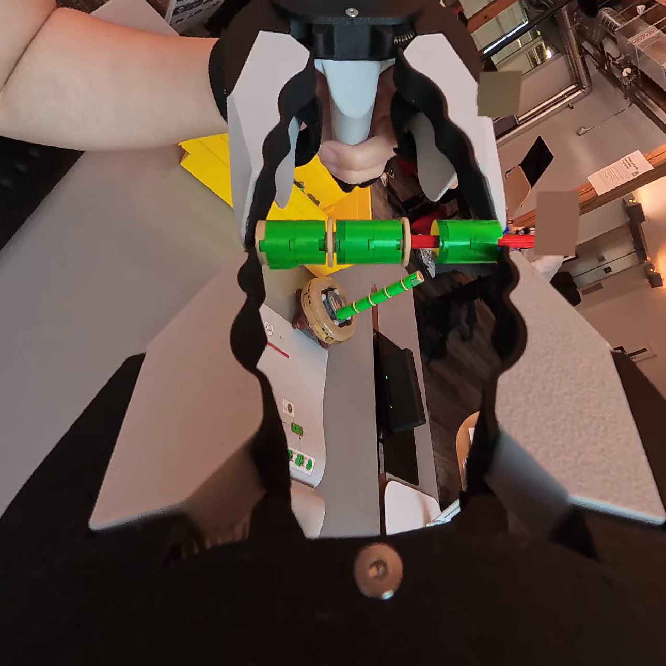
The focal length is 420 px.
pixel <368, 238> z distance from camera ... 13.7 cm
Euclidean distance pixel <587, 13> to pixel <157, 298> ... 357.1 cm
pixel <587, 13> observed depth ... 244.9 cm
